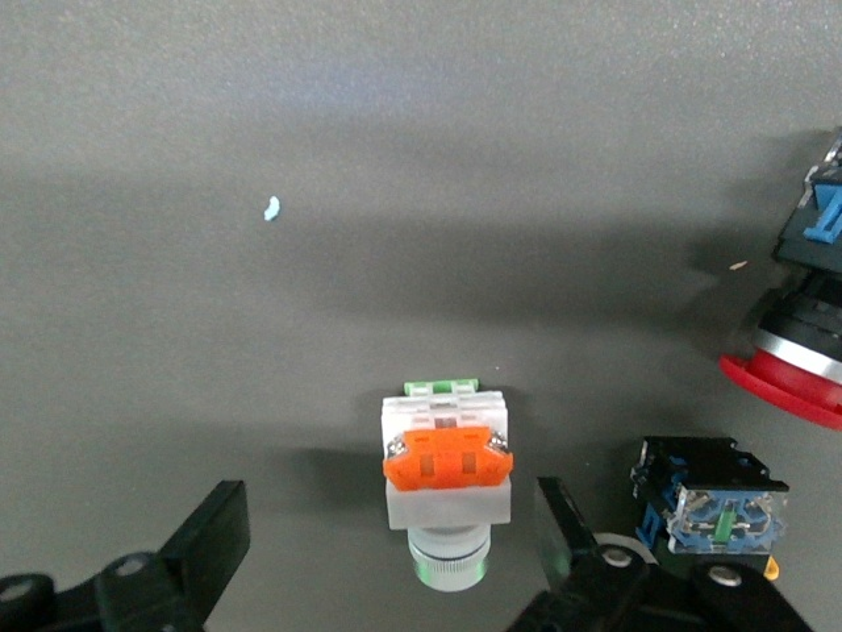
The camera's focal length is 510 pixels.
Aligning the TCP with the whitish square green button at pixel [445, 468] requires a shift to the right.
